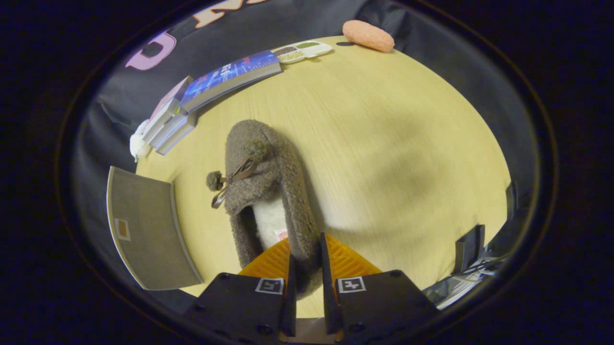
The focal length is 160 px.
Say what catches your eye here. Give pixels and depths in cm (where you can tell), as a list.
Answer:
- fuzzy grey slipper [268, 191]
- small tray [302, 50]
- pink sponge [368, 35]
- grey flat panel [144, 230]
- wooden table [383, 143]: 18.4 cm

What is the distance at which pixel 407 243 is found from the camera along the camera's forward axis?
0.492 ft

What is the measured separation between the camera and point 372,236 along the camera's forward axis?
16.0 centimetres

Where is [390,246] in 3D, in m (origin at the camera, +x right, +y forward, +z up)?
(0.094, 0.154, -0.091)

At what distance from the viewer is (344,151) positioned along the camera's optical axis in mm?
193

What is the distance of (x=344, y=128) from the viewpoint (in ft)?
0.664

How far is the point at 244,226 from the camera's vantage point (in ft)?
0.510

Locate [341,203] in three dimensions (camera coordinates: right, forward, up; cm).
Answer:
(3.5, 17.7, -3.3)

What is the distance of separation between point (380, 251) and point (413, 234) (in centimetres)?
4.8

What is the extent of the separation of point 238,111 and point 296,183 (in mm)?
238

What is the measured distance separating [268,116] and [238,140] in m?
0.101

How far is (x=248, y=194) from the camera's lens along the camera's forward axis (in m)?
0.134

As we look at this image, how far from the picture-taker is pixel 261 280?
0.218ft

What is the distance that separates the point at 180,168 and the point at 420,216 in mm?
457

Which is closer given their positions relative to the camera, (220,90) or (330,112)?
(330,112)

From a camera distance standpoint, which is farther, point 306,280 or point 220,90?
point 220,90

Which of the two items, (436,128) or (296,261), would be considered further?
(436,128)

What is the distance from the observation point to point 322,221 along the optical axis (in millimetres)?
176
